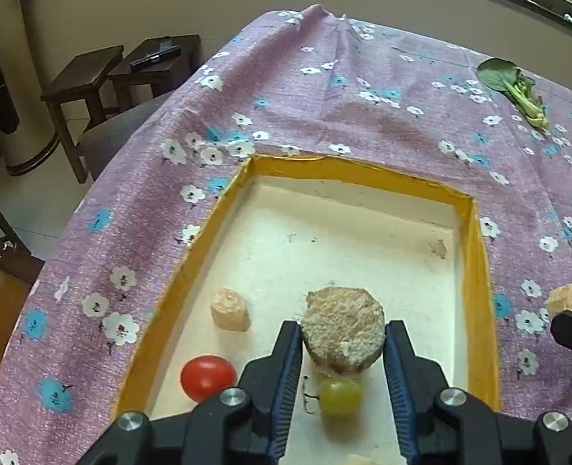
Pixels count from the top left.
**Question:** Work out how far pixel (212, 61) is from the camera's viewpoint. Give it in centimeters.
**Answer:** 44.3cm.

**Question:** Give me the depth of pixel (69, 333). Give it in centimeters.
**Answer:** 18.7cm.

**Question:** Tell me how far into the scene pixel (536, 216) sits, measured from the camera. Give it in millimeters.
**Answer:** 279mm.

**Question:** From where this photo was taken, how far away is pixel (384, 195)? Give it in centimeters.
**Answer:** 26.7cm.

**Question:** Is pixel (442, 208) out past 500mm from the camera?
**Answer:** No.

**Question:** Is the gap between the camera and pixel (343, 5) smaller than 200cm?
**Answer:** Yes.

